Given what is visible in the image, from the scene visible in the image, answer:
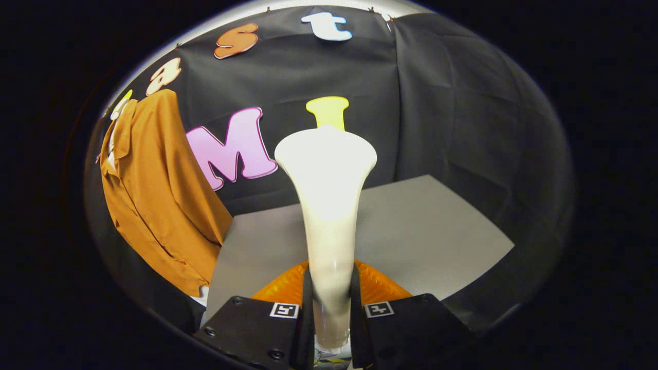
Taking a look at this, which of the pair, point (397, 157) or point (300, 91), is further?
point (397, 157)

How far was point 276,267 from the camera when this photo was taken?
0.226 meters

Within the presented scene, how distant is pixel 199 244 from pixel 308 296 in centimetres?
27.9

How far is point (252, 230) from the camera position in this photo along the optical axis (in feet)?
1.025

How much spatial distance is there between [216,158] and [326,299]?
711 millimetres

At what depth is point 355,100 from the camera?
0.567 meters

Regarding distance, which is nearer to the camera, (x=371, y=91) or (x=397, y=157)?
(x=371, y=91)

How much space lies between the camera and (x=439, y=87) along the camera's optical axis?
0.410 metres

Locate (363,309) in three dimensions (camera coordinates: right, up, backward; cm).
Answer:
(1.5, -7.0, -6.6)

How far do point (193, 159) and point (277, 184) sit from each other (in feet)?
1.579

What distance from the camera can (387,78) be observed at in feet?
1.746

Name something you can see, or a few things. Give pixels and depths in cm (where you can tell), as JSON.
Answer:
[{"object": "orange-brown shirt", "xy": [154, 189]}, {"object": "white garment steamer", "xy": [328, 205], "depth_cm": 11.5}, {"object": "grey table", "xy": [426, 231], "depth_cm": 25.1}, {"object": "black booth wall", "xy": [462, 113], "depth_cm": 39.1}]

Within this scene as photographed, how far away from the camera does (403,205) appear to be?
321 millimetres

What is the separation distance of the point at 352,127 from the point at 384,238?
0.536m

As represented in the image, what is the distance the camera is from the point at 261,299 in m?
0.072

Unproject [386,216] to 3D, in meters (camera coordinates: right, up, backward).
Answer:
(0.100, -0.052, -0.302)

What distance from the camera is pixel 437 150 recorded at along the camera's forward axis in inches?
22.35

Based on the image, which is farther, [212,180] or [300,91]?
[212,180]
